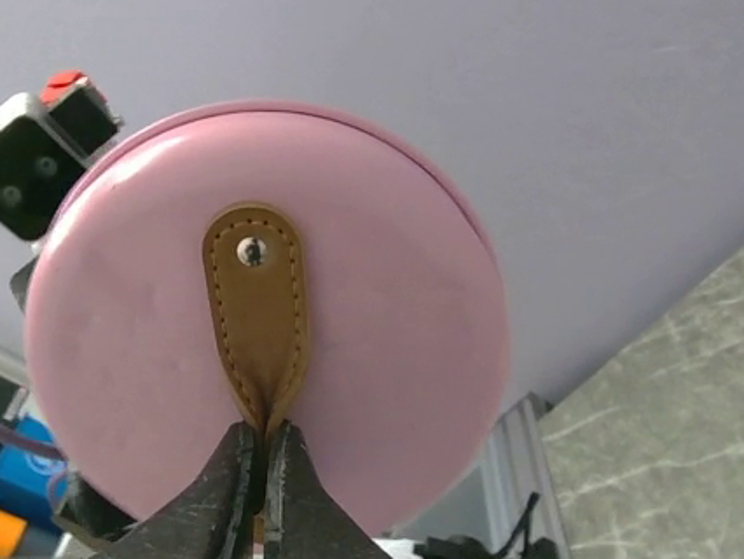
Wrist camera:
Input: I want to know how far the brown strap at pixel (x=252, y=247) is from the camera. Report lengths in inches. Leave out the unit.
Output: 5.0
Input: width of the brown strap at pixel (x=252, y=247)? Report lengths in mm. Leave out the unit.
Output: 18
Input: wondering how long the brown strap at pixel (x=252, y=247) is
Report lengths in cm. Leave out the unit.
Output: 4.5
